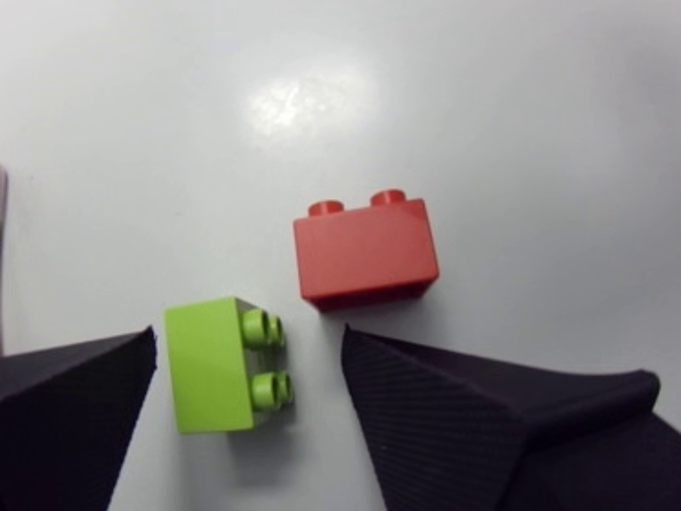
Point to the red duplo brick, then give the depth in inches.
<367, 255>, 3.6 inches

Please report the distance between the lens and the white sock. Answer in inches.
no white sock visible

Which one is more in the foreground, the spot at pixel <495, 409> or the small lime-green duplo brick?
spot at pixel <495, 409>

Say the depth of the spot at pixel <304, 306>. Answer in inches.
4.8

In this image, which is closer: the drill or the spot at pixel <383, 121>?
can't see any drill

